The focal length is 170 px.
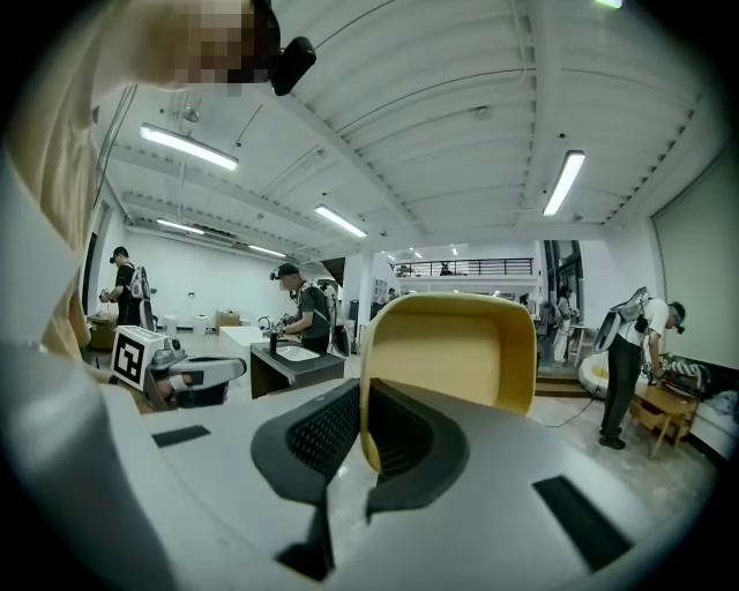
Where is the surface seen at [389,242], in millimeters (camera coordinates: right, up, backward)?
(517, 1245, -4249)

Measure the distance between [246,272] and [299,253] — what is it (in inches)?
73.60

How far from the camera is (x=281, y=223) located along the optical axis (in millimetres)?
3590

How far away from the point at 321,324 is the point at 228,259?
4822 mm

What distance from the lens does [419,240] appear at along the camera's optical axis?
3943mm

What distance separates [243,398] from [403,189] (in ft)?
11.333

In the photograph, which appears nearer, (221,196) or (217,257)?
(221,196)

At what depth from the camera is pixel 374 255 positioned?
484.2 cm

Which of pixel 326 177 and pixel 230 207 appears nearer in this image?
pixel 326 177

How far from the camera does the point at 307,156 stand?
1.703m

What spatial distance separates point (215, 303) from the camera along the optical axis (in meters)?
4.137

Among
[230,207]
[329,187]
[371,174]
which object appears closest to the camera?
[371,174]

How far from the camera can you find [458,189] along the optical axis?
6.846ft

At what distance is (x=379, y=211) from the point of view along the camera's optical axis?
117.39 inches

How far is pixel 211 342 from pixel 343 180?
4.502 meters

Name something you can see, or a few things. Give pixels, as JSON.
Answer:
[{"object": "container", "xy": [453, 361]}]

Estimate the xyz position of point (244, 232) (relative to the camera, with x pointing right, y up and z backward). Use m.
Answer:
(-3.137, 1.508, -3.699)

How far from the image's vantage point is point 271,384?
1.487 meters
